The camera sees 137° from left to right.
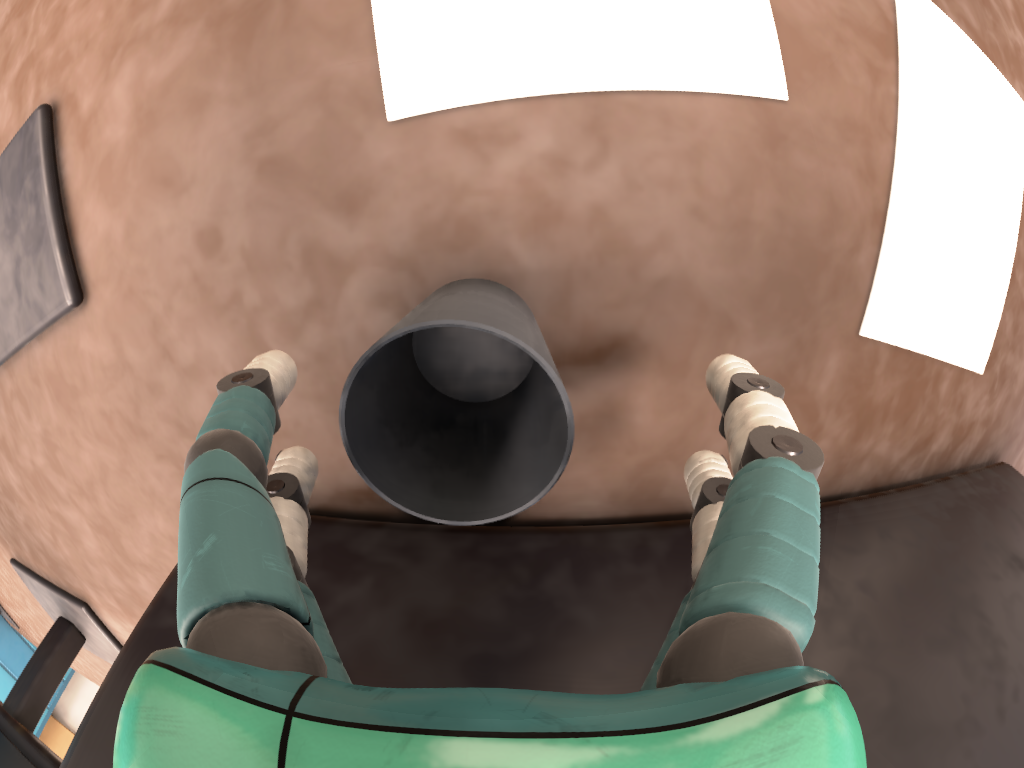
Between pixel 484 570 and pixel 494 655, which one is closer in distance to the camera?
pixel 494 655

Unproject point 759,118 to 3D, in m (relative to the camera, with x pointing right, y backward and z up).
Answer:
(0.130, -0.168, 0.139)

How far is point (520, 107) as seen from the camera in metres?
0.171

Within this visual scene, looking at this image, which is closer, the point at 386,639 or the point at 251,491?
the point at 251,491

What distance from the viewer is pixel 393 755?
2.2 centimetres

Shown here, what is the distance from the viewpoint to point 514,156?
0.595ft

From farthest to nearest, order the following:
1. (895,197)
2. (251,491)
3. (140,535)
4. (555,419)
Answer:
1. (140,535)
2. (895,197)
3. (555,419)
4. (251,491)

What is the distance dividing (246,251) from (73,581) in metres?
0.698

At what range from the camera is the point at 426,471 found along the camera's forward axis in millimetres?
167

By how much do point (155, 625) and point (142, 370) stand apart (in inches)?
6.83

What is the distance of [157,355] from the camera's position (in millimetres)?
219

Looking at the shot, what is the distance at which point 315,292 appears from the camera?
0.207 m

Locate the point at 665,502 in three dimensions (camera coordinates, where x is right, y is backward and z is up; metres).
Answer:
(0.103, -0.266, -0.079)

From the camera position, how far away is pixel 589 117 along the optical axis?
0.173 metres

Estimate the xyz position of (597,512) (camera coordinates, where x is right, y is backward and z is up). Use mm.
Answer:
(56, -268, -84)

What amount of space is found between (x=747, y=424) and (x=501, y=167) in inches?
6.24

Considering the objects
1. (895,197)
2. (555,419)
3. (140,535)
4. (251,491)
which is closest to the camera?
(251,491)

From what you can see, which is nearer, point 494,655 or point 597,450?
point 494,655

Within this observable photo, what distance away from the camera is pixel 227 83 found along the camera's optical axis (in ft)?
0.507

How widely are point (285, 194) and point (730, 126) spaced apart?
232 millimetres

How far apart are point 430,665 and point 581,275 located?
199 mm

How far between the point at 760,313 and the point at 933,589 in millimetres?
227

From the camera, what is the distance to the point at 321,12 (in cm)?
14.3
